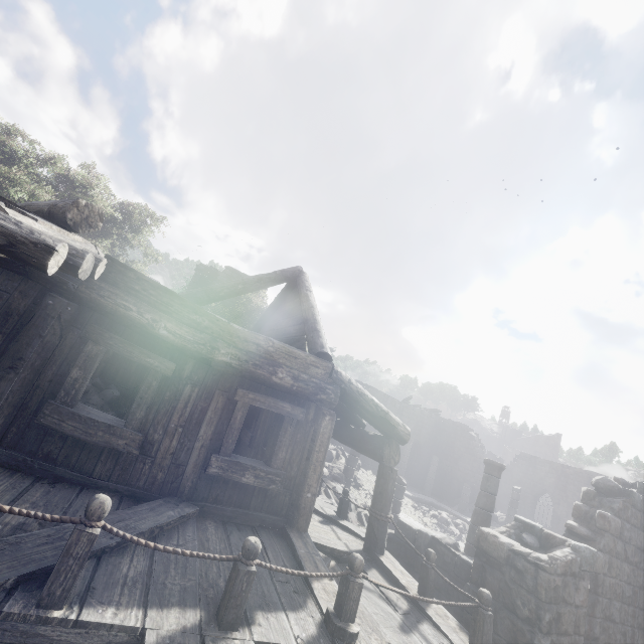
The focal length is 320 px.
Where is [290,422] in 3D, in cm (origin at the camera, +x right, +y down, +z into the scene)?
(-58, 183, 588)

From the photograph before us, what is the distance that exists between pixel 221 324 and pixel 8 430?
307 cm

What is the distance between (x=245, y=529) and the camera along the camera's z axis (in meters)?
5.21

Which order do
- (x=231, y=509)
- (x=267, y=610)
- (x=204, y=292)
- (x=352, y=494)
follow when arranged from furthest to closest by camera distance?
(x=352, y=494)
(x=204, y=292)
(x=231, y=509)
(x=267, y=610)

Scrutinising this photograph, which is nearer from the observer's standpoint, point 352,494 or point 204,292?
point 204,292

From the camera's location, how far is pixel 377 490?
6809 mm

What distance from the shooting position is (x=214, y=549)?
4297 millimetres

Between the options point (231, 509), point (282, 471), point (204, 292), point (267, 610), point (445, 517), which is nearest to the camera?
point (267, 610)

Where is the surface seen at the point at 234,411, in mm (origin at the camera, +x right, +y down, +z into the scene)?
(-1476, 1510, 5461)

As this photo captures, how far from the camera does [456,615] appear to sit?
6605 mm

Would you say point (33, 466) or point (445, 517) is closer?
point (33, 466)

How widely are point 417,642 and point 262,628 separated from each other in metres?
2.51

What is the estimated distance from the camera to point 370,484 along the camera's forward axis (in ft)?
61.0

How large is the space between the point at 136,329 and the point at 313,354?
3.10 metres

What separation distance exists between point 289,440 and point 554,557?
512 cm

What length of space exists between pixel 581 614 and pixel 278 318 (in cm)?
970

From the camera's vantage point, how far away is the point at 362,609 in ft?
15.4

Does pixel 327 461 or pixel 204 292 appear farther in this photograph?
pixel 327 461

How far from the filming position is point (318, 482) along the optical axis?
234 inches

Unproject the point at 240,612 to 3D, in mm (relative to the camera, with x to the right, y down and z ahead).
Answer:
(-794, 2847, 3158)

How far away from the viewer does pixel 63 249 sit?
2877mm

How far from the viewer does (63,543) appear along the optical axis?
3143 millimetres

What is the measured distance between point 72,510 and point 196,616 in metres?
2.01
